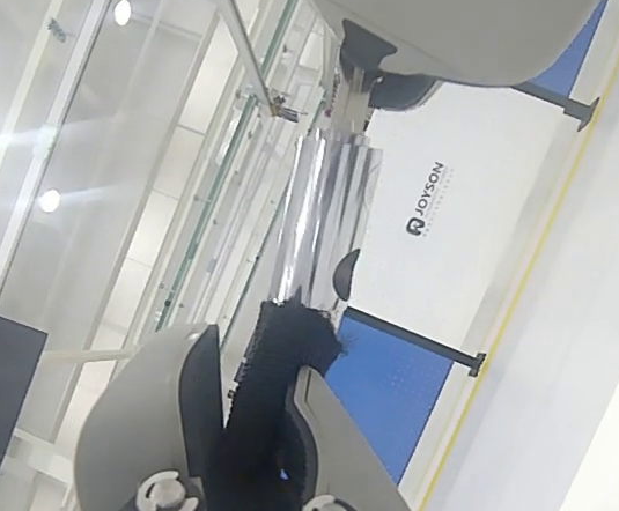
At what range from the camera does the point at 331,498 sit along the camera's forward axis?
0.086 m

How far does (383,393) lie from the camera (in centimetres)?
306.4

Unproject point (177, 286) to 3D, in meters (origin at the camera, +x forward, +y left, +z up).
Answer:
(5.436, 1.296, -0.288)

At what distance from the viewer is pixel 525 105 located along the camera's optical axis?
337.8 cm

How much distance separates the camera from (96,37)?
446.1cm

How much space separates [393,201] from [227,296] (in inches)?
108.51

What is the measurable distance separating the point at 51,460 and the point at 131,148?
3.022m

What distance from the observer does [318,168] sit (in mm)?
118

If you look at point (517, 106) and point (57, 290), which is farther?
point (57, 290)

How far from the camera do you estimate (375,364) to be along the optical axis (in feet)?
10.094

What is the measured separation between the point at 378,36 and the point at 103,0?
4.900 m

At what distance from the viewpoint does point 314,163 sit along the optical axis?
0.387ft

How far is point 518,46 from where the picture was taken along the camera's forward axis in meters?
0.104

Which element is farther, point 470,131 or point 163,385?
point 470,131

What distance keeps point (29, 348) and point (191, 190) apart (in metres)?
2.880

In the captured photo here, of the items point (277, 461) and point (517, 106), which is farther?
point (517, 106)

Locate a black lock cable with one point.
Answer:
[258, 500]

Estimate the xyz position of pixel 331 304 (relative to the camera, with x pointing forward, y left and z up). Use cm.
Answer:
(12.2, -0.5, -1.1)
